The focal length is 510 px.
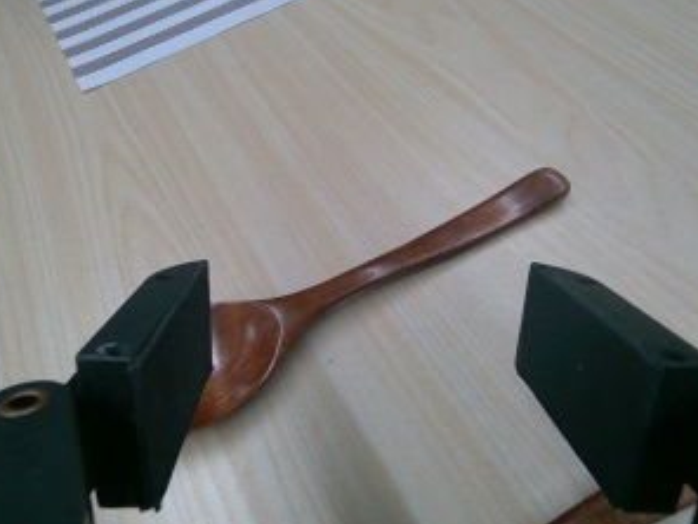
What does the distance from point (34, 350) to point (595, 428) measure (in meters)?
0.183

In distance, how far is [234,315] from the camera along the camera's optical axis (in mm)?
167

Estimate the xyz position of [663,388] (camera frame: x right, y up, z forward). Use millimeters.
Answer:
(41, -16, 70)

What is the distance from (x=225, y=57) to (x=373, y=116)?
0.094 meters

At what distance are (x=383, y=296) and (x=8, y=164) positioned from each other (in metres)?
0.195

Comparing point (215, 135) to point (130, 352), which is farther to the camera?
point (215, 135)

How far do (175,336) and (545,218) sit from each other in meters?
0.155

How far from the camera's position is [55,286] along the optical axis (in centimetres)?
19.6

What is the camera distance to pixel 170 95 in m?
0.254

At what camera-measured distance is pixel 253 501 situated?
0.149 m

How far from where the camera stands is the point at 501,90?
23.4 cm

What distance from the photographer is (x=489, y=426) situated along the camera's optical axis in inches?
6.15

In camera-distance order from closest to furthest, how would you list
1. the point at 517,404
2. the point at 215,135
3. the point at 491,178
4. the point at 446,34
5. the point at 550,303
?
the point at 550,303, the point at 517,404, the point at 491,178, the point at 215,135, the point at 446,34

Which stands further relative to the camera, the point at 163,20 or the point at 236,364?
the point at 163,20

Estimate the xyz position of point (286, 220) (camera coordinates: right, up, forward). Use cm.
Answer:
(-2.5, 1.7, 20.4)

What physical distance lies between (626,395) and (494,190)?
0.139 meters

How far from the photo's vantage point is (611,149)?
8.28 inches

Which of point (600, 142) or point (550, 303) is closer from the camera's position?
point (550, 303)

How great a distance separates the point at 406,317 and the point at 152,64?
20.2cm

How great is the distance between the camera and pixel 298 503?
14.8cm

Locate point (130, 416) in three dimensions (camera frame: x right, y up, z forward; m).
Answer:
(-0.029, -0.021, 0.067)

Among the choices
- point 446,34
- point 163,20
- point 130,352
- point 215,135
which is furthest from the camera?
point 163,20

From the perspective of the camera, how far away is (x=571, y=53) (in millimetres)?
245
